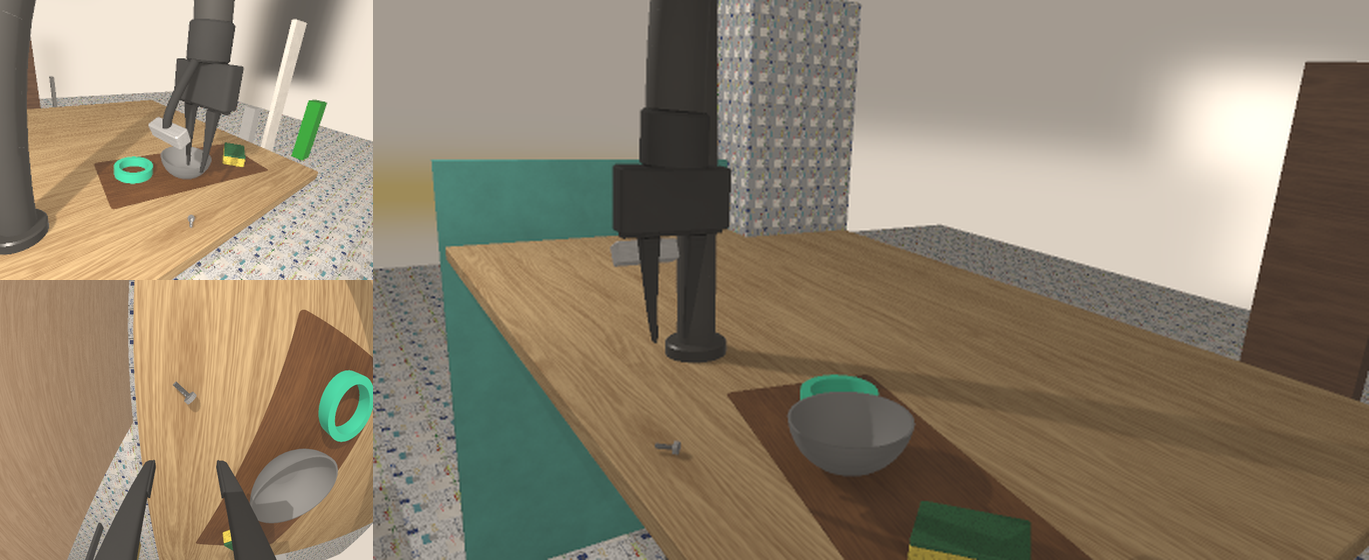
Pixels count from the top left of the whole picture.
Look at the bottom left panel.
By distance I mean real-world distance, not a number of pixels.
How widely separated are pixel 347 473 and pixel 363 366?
0.729 feet

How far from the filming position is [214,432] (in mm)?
229

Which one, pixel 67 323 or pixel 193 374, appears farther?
pixel 67 323

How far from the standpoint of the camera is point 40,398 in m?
0.352

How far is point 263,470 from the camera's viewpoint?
0.713 ft

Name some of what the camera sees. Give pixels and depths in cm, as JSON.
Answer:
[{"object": "bowl", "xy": [293, 484], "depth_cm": 26.5}, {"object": "bolt", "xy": [187, 395], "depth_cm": 19.8}]

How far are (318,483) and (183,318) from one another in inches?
11.94

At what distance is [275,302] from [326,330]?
7.5 centimetres

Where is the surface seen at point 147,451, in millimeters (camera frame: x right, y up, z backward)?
(-53, -42, -245)

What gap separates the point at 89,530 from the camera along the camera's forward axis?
6.544ft

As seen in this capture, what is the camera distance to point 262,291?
0.152 m

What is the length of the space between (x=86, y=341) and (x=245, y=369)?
0.573 meters

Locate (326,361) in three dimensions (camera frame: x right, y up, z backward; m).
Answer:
(0.176, 0.073, -0.180)

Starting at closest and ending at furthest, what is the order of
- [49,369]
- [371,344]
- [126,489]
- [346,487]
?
[371,344], [346,487], [49,369], [126,489]

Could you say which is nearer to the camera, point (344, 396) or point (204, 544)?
point (344, 396)

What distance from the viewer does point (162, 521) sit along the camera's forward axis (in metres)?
0.325

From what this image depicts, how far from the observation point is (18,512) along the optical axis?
0.814 ft

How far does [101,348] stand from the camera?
0.659m
